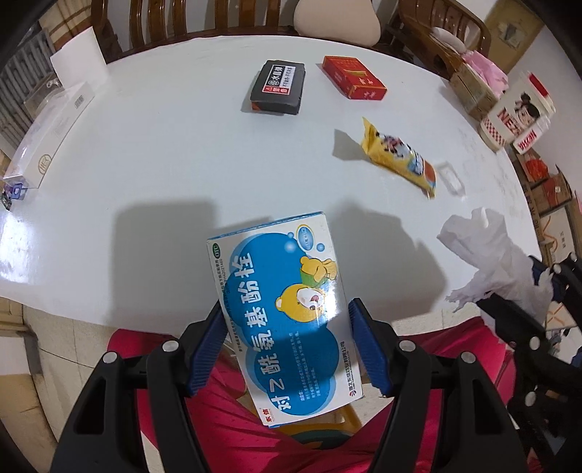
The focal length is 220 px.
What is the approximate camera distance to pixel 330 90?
0.235 m

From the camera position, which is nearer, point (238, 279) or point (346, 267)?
point (238, 279)

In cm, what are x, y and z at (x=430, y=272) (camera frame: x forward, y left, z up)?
(18.1, -13.5, -2.7)

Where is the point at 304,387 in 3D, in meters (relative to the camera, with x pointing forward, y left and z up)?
(0.098, -0.008, -0.074)

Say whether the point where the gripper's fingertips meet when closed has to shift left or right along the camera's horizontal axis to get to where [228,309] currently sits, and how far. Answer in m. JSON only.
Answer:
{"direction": "left", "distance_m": 0.029}

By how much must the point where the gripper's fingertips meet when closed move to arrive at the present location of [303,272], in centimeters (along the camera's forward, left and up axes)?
(-2.6, -0.7, 2.1)

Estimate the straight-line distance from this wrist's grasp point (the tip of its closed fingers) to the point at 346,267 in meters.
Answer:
0.064

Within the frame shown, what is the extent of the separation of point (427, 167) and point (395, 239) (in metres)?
0.085

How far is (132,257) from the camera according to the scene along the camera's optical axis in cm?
15.4

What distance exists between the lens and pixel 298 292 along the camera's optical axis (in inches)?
4.08

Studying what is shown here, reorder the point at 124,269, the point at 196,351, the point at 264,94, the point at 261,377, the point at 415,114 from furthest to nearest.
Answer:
1. the point at 415,114
2. the point at 264,94
3. the point at 124,269
4. the point at 261,377
5. the point at 196,351

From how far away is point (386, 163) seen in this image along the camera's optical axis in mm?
196

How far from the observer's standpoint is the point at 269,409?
9.5 cm

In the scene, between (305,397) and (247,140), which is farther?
(247,140)

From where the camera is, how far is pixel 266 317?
0.101m

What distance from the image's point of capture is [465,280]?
0.606ft

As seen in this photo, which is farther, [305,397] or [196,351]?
[305,397]

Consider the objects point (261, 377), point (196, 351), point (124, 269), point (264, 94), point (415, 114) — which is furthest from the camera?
point (415, 114)

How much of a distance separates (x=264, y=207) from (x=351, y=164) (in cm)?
9.6

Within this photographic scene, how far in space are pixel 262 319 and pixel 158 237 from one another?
0.120m

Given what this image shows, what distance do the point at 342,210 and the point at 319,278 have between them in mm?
97

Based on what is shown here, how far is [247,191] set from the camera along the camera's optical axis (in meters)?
0.181

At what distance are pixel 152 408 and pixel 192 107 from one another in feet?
0.885

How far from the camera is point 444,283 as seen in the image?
7.11 inches

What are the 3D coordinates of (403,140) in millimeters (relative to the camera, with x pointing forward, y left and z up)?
(224, -139, 126)

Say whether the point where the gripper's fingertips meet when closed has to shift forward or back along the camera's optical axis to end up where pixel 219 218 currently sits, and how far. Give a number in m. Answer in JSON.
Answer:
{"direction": "forward", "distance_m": 0.041}

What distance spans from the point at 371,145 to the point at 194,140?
0.168 meters
